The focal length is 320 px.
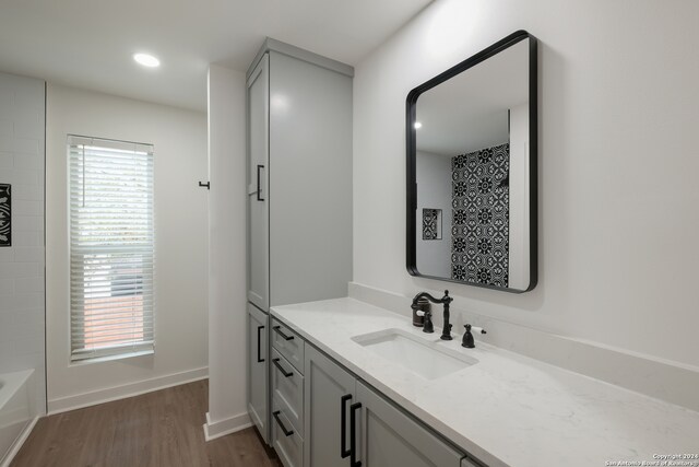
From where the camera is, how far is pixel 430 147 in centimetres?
157

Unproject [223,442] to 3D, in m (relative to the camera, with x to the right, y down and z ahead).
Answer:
(-0.82, 1.35, 2.05)

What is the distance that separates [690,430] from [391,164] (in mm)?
1482

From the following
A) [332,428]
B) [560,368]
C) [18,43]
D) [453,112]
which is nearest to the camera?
[560,368]

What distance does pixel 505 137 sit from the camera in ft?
4.09

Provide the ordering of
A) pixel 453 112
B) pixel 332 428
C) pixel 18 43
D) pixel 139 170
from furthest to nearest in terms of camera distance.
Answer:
pixel 139 170 → pixel 18 43 → pixel 453 112 → pixel 332 428

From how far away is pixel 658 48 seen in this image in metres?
0.88

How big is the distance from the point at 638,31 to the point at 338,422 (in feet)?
5.23

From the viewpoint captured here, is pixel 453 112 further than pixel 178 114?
No

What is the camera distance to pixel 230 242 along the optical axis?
2.21m

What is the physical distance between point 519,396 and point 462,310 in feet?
1.75

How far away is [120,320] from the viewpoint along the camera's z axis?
2.65 metres

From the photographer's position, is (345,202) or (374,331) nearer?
(374,331)

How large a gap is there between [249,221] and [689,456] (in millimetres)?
2163

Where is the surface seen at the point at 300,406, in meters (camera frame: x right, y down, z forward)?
(-0.23, 0.81, 1.48)

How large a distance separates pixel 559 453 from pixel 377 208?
144 centimetres

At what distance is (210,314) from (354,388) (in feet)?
4.67

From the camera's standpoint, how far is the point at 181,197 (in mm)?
2850

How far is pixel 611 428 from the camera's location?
745 millimetres

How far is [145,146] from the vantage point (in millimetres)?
2711

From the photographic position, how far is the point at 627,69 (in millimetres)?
929

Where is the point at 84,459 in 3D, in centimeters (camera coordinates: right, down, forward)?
(-159, 136, 190)
